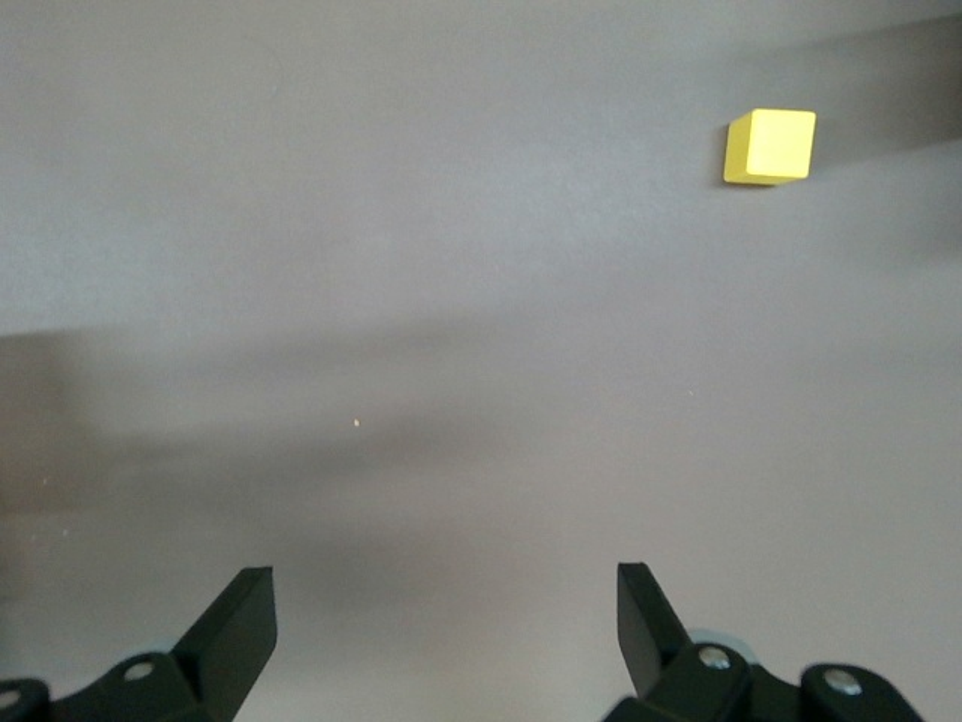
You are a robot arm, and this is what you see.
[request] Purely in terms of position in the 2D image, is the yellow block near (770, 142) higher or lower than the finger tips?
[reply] In the 2D image, the yellow block near (770, 142) appears higher than the finger tips.
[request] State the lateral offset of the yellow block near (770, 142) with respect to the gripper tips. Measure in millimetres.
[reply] Lining my fingers up with the yellow block near (770, 142) takes a sideways move of 236 millimetres to the right.
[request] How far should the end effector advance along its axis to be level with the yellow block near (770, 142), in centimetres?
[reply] The along-axis distance from the fingertips to the yellow block near (770, 142) works out to 30.8 centimetres.
